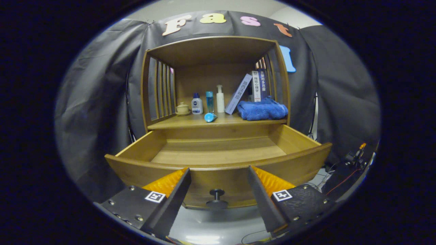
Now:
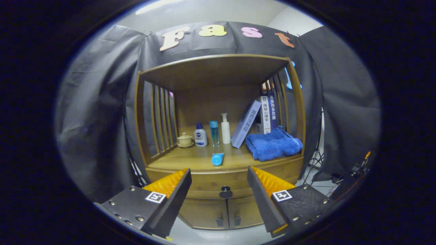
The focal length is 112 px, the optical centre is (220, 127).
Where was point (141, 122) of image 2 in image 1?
[146, 88]
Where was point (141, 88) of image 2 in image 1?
[147, 63]
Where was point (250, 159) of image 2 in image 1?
[240, 120]
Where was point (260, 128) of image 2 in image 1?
[252, 99]
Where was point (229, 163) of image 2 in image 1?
[221, 122]
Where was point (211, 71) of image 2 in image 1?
[208, 49]
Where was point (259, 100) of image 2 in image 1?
[250, 73]
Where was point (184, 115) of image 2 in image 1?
[182, 87]
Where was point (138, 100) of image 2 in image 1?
[144, 73]
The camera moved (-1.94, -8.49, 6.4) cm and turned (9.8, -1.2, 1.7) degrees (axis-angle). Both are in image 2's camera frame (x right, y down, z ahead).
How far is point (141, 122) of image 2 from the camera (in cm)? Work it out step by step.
Match in image 1: (146, 88)
Lens distortion: too large to triangulate
Depth by eye ≈ 30.8 cm
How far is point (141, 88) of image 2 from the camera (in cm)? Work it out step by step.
Match in image 1: (147, 63)
Lens distortion: too large to triangulate
Depth by eye ≈ 29.4 cm
